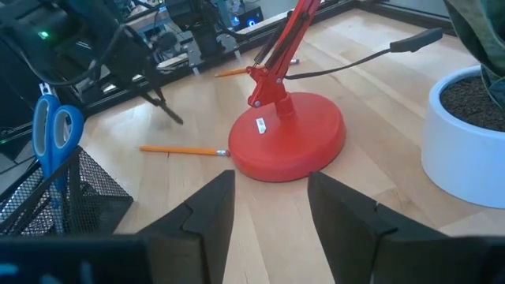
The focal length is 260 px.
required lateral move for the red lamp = Right.
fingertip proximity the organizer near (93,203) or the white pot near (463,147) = The white pot.
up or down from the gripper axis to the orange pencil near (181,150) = Down.
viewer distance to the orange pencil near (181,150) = 39cm.
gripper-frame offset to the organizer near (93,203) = Left 20cm, down 12cm and forward 16cm.
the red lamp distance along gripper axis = 18cm.
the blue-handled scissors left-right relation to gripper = Left.
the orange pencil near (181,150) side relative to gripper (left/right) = Left.
